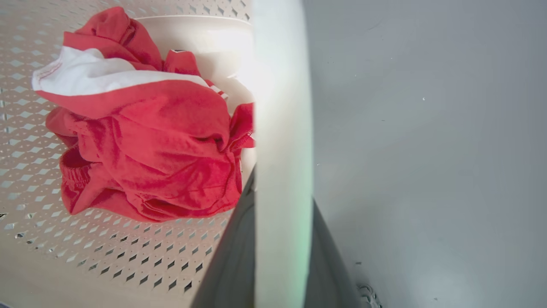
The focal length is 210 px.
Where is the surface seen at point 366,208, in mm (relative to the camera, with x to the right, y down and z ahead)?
(167, 101, 370)

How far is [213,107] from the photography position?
0.176 metres

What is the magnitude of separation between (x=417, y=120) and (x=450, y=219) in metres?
0.174

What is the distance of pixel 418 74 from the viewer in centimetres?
31.9

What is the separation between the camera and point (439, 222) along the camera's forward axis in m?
0.343

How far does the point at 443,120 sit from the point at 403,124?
0.057 m

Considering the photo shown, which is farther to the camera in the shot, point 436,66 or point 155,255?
point 436,66

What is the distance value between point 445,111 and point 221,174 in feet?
1.132

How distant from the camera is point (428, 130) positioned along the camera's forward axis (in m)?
0.325

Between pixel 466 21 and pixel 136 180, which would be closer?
pixel 136 180

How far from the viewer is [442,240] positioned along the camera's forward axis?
1.135 ft

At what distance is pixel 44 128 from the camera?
0.718 ft

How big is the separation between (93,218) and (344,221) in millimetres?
365

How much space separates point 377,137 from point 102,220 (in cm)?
38.6

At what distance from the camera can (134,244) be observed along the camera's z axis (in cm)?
21.0

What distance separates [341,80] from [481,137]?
230 millimetres

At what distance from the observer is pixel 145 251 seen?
208 millimetres

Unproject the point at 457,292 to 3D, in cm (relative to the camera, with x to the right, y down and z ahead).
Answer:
(33.0, 25.1, 35.6)

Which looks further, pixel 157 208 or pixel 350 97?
pixel 350 97

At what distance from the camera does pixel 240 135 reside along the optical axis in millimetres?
196

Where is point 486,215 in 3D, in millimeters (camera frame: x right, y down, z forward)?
(347, 104, 326)
